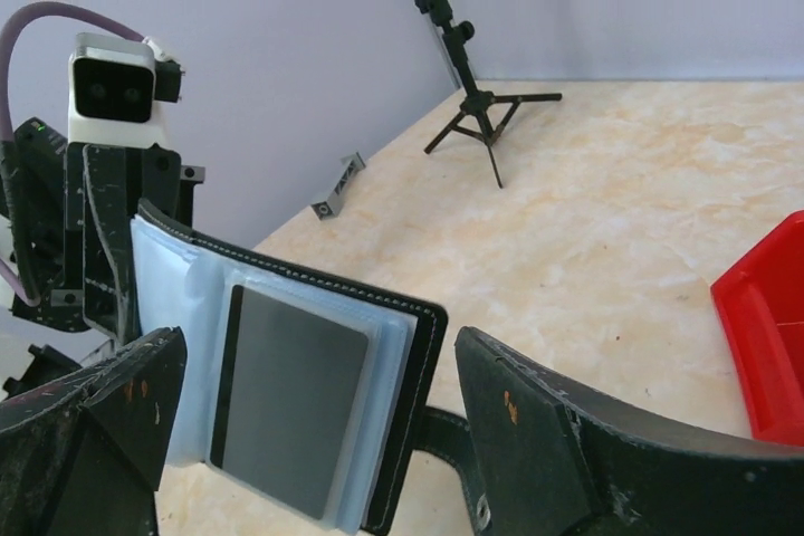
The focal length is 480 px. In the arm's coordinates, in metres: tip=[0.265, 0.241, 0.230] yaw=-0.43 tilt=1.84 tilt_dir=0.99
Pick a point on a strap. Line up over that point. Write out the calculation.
Strap: at (443, 438)
Going straight down, the gripper lands at: (355, 391)
Error right in the image ≈ 0.019 m
Error up in the image ≈ -0.005 m
Image right, in the arm's axes = (cos(yaw), sin(yaw)) = (cos(-0.43), sin(-0.43)) = (0.909, -0.417)
Image up, in the arm's axes = (-sin(yaw), cos(yaw)) = (0.417, 0.909)
Move = error right · image right + error up · image up = 0.019 · (0.909, -0.417) + (-0.005) · (0.417, 0.909) = (0.015, -0.012) m
Goal = tip + move = (0.265, 0.241) + (0.015, -0.012) = (0.280, 0.229) m
Length of the move = √(0.015² + (-0.012)²) = 0.019 m
Lined up to begin with (within 0.02 m)? 0.019 < 0.02, so yes
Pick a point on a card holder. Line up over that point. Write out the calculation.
Card holder: at (213, 279)
Going straight down, the gripper lands at: (355, 391)
Error right in the image ≈ -0.033 m
Error up in the image ≈ 0.032 m
Image right, in the arm's axes = (cos(yaw), sin(yaw)) = (cos(-0.43), sin(-0.43)) = (0.909, -0.417)
Image up, in the arm's axes = (-sin(yaw), cos(yaw)) = (0.417, 0.909)
Move = error right · image right + error up · image up = -0.033 · (0.909, -0.417) + 0.032 · (0.417, 0.909) = (-0.017, 0.043) m
Goal = tip + move = (0.265, 0.241) + (-0.017, 0.043) = (0.248, 0.284) m
Length of the move = √((-0.017)² + 0.043²) = 0.046 m
Lined up to begin with (within 0.02 m)? 0.046 ≥ 0.02, so no
